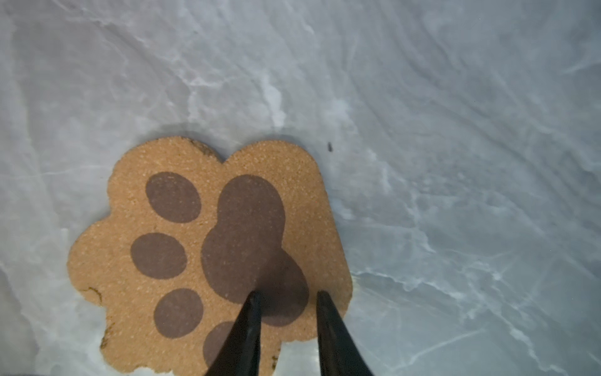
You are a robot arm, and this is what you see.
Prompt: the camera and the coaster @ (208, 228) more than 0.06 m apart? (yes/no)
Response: yes

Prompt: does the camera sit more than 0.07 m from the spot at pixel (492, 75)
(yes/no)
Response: yes

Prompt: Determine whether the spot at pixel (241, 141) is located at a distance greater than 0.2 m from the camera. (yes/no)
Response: no

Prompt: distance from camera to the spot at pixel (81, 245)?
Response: 0.098 m

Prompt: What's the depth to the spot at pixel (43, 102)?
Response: 0.095 m

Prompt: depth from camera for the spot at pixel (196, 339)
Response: 0.100 m

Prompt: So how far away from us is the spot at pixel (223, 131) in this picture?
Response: 0.099 m

